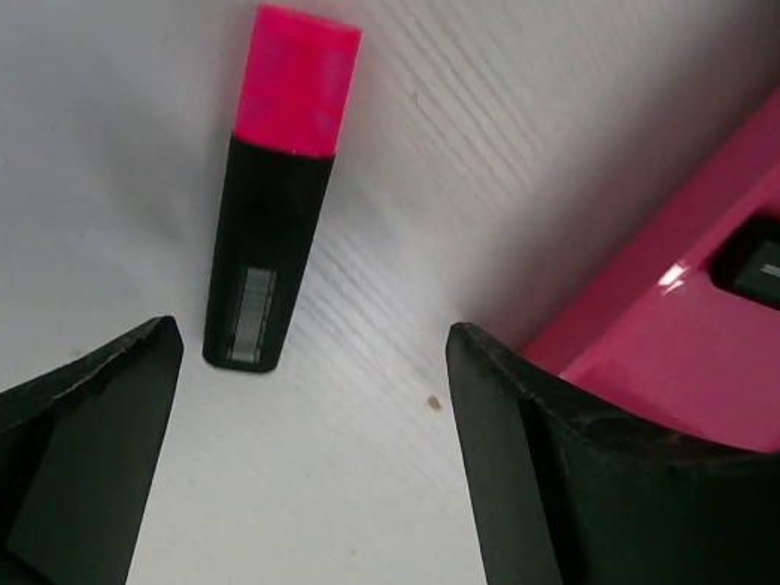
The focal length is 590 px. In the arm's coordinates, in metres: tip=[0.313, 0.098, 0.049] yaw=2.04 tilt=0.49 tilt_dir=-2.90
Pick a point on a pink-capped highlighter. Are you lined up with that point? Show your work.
Pink-capped highlighter: at (302, 60)
Spot straight below the gripper: (304, 291)
Error right in the picture ~ 0.000 m
Error up in the picture ~ 0.065 m
Picture right, in the arm's axes = (cos(yaw), sin(yaw)) = (cos(2.04), sin(2.04)) = (-0.452, 0.892)
Picture up, in the arm's axes = (-sin(yaw), cos(yaw)) = (-0.892, -0.452)
Move = error right * picture right + error up * picture up = 0.000 * (-0.452, 0.892) + 0.065 * (-0.892, -0.452) = (-0.058, -0.029) m
New position = tip + move = (0.313, 0.098) + (-0.058, -0.029) = (0.255, 0.069) m
Distance to move = sqrt((-0.058)**2 + (-0.029)**2) = 0.065 m
Lined up (within 0.02 m)? 0.065 >= 0.02, so no
